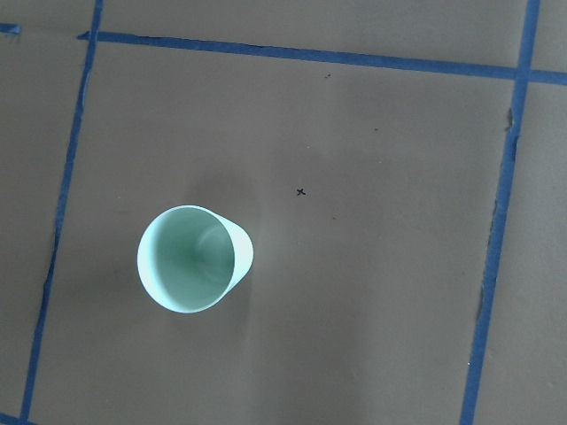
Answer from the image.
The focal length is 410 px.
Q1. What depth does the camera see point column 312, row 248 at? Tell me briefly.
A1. From where the picture was taken, point column 312, row 248 is about 35.9 centimetres away.

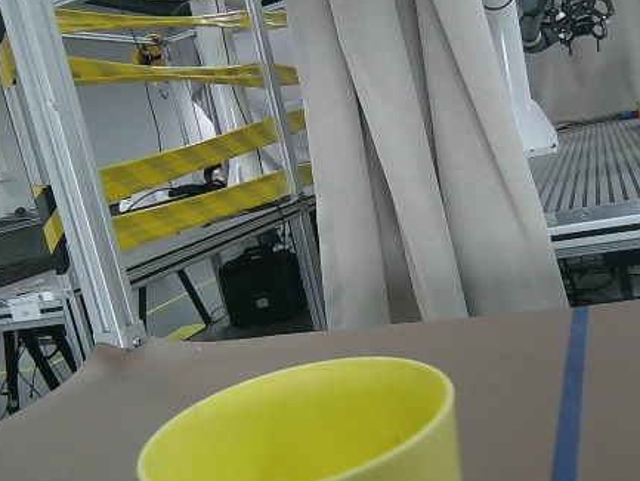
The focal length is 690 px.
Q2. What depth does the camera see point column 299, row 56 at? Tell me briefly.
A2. From where the picture was taken, point column 299, row 56 is about 106.2 centimetres away.

